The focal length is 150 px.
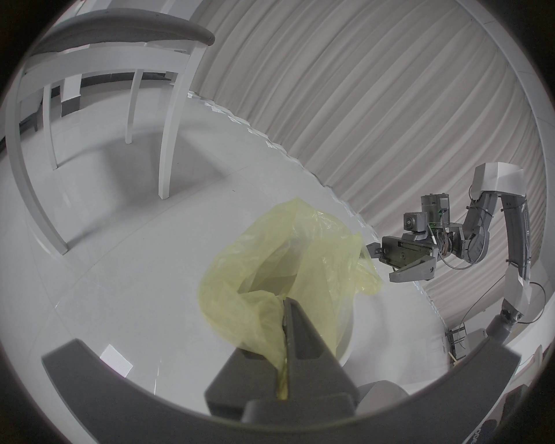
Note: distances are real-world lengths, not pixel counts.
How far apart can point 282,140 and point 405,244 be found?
1.277m

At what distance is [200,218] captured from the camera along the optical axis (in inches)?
17.31

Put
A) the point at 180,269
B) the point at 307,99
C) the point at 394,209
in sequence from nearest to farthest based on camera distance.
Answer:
1. the point at 180,269
2. the point at 307,99
3. the point at 394,209

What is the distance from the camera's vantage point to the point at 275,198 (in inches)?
29.09

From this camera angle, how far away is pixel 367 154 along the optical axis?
1.028 meters

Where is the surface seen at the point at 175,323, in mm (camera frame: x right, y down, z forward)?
(-220, 218, 245)

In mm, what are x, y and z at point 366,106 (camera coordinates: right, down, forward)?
(653, -854, 822)

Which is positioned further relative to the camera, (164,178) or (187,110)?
(187,110)

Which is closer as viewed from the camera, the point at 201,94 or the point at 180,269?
the point at 180,269

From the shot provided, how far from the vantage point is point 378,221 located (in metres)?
1.236

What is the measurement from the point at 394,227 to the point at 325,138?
1.014 m

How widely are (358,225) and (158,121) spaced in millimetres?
1587

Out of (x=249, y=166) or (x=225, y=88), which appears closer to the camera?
(x=249, y=166)

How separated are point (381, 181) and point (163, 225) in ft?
4.566

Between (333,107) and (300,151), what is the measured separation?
1.453 feet

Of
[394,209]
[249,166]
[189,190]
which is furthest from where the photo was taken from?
[394,209]

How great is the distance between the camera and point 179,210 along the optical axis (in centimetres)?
41.2

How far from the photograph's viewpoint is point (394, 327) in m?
0.642

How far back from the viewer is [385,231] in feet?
4.065

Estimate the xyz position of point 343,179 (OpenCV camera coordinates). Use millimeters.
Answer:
(566, -376, 1209)

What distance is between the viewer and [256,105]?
1091 millimetres

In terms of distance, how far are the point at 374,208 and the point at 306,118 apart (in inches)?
37.68

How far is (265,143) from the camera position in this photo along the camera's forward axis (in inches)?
45.63
